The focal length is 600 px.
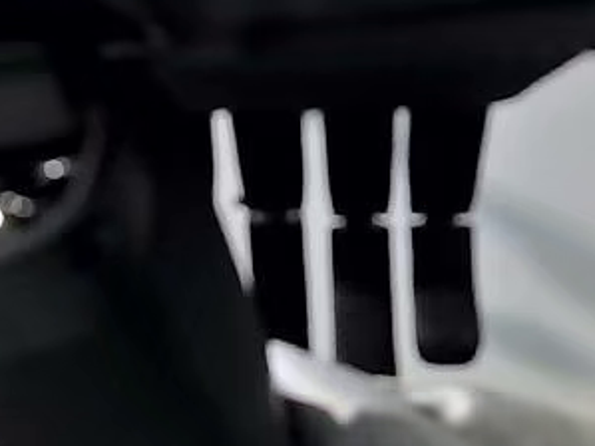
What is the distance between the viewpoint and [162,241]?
0.220ft

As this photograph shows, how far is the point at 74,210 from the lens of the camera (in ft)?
0.197

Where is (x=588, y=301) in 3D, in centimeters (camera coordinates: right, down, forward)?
(23.2, 6.3, 46.0)

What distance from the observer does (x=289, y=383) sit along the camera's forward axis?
0.113 m

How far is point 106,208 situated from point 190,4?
21 mm

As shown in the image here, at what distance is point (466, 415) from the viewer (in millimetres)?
98

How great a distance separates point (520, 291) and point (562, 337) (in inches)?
1.95

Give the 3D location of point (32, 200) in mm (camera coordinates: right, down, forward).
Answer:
(-26, -2, 63)

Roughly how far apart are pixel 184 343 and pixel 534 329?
0.471 meters

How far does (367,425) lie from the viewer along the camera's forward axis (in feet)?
0.326

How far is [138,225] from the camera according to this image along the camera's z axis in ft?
0.211

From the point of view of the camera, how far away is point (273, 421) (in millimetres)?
88

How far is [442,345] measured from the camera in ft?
0.479

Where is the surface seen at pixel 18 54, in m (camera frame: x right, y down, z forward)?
(-0.026, -0.016, 0.060)

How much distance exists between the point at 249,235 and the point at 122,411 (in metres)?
0.075

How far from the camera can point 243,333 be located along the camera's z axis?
8.0 centimetres
